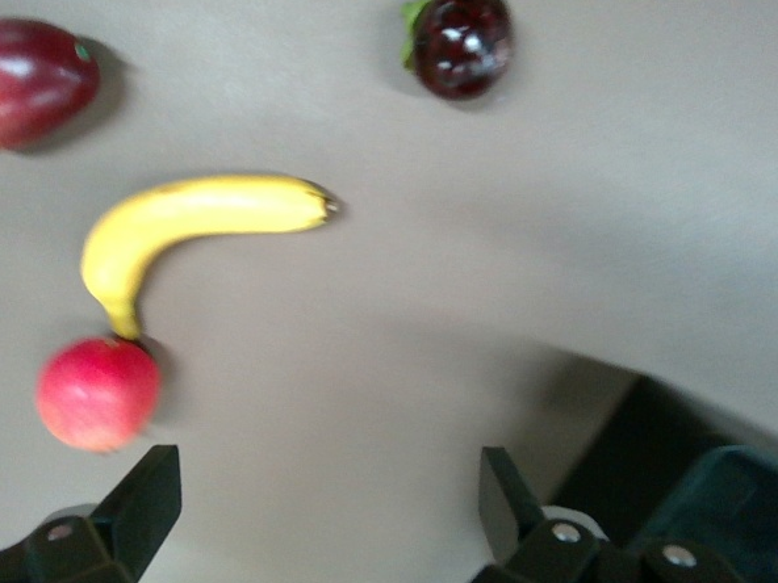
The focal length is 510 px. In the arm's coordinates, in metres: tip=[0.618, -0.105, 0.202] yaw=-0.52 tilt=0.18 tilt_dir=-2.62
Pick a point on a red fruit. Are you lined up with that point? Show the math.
Red fruit: pixel (13, 78)
Spot straight below the gripper: (372, 299)
Offset right in the picture ≈ -0.204 m
Offset up in the picture ≈ 0.149 m
Picture right, in the arm's axes = (cos(yaw), sin(yaw)) = (cos(-0.52), sin(-0.52)) = (0.868, -0.497)
Picture up, in the arm's axes = (-sin(yaw), cos(yaw)) = (0.497, 0.868)
Move = offset right × picture right + offset up × picture up = -0.204 × (0.868, -0.497) + 0.149 × (0.497, 0.868) = (-0.103, 0.231) m
Goal = tip + move = (0.618, -0.105) + (-0.103, 0.231) = (0.515, 0.126) m
Distance to move = √((-0.103)² + 0.231²) = 0.253 m
Lined up (within 0.02 m)? 0.253 ≥ 0.02, so no
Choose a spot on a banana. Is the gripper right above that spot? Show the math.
Banana: pixel (154, 219)
Spot straight below the gripper: (372, 299)
Offset right in the picture ≈ -0.137 m
Offset up in the picture ≈ 0.063 m
Picture right, in the arm's axes = (cos(yaw), sin(yaw)) = (cos(-0.52), sin(-0.52)) = (0.868, -0.497)
Picture up, in the arm's axes = (-sin(yaw), cos(yaw)) = (0.497, 0.868)
Move = offset right × picture right + offset up × picture up = -0.137 × (0.868, -0.497) + 0.063 × (0.497, 0.868) = (-0.088, 0.123) m
Goal = tip + move = (0.618, -0.105) + (-0.088, 0.123) = (0.530, 0.018) m
Distance to move = √((-0.088)² + 0.123²) = 0.151 m
Lined up (within 0.02 m)? 0.151 ≥ 0.02, so no
